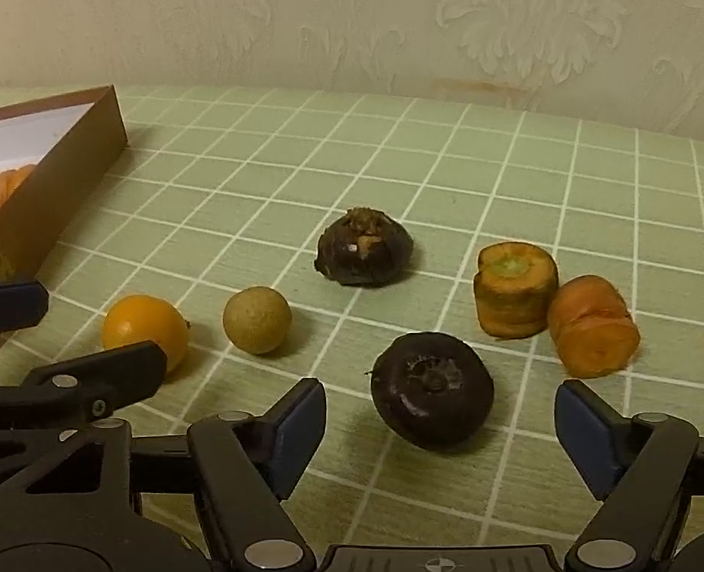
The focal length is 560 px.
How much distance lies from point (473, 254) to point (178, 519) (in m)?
0.169

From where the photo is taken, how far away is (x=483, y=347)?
0.213 m

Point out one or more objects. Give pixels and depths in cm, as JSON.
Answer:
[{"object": "dark round fruit", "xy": [432, 388], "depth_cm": 17.2}]

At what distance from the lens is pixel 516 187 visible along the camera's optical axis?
0.291 m

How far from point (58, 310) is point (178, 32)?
0.315 meters

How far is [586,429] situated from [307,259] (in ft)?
0.584

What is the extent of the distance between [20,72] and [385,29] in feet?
1.587

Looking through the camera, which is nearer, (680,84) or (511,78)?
(680,84)

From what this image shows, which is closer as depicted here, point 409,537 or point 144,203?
point 409,537

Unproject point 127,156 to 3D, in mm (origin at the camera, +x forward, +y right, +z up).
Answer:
(372, -160, 87)

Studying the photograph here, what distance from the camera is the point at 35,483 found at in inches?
2.80

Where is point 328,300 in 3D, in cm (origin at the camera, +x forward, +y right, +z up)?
(24.1, -1.0, -0.6)

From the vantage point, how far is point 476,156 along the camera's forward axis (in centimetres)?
31.8

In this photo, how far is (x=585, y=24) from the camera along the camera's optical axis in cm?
32.5

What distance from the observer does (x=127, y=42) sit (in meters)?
0.490

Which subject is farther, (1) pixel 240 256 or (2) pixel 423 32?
(2) pixel 423 32

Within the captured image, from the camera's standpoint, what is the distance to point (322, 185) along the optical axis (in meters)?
0.311

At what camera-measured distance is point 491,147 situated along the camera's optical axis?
324mm
